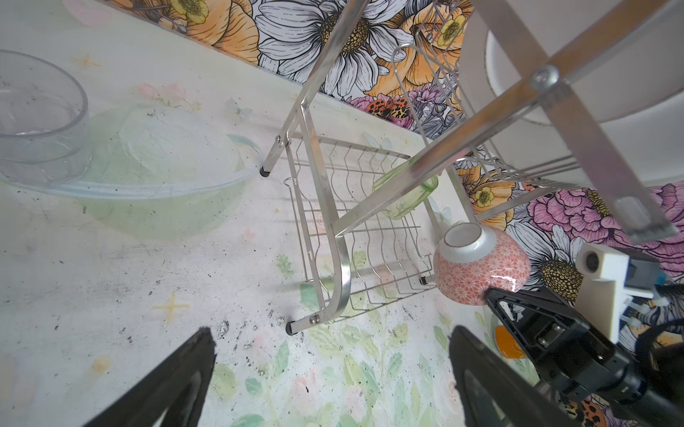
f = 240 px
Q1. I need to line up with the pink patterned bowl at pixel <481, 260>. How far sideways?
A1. right 18.2 cm

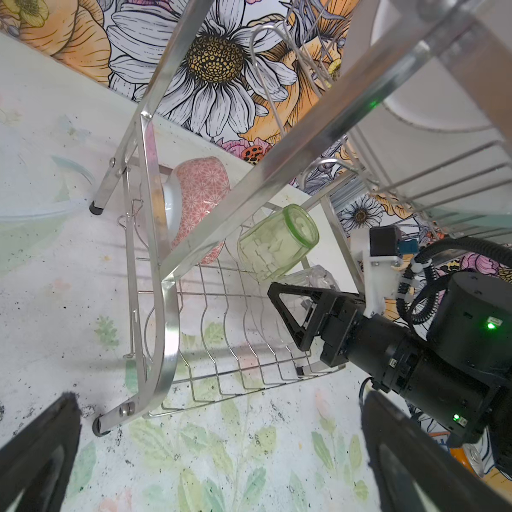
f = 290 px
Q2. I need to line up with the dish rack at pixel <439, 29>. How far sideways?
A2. right 6.7 cm

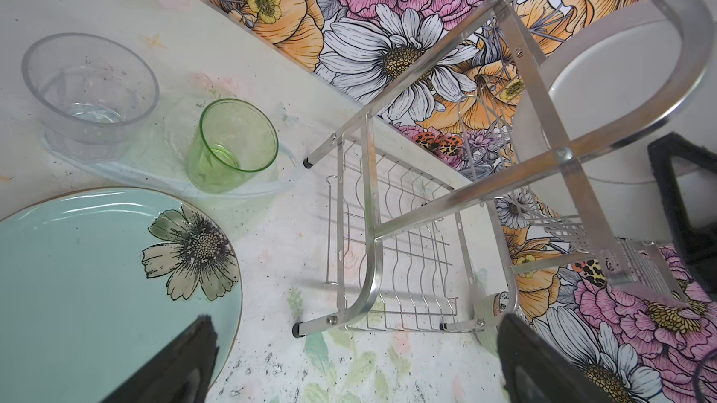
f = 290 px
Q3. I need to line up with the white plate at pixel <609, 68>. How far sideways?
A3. right 21.5 cm

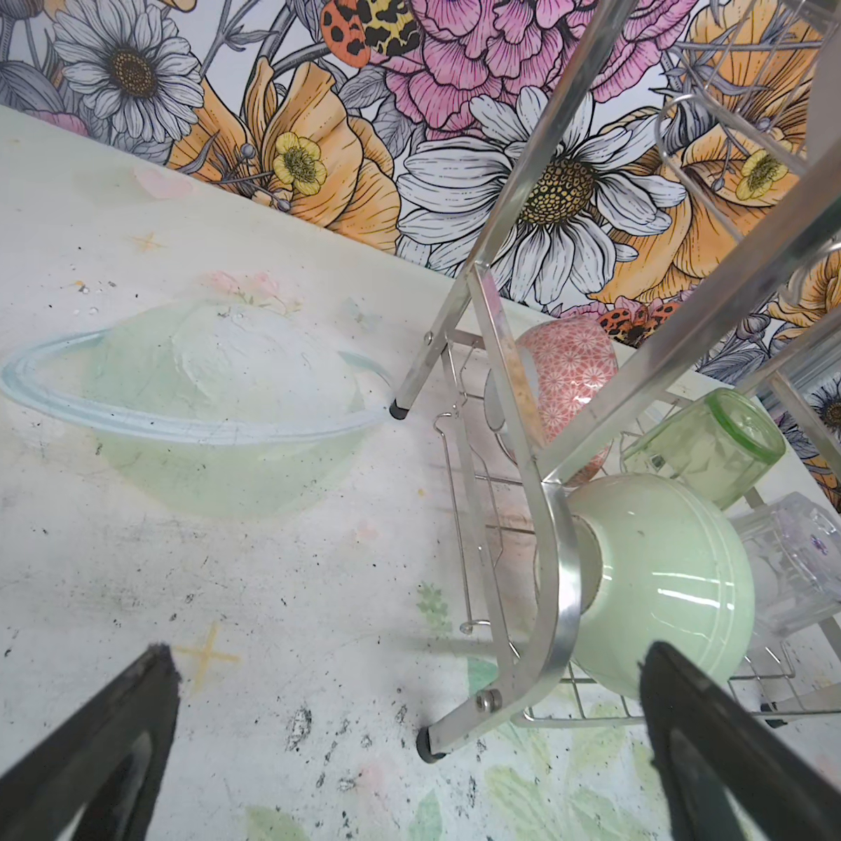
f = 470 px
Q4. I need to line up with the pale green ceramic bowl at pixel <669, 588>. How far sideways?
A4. right 12.1 cm

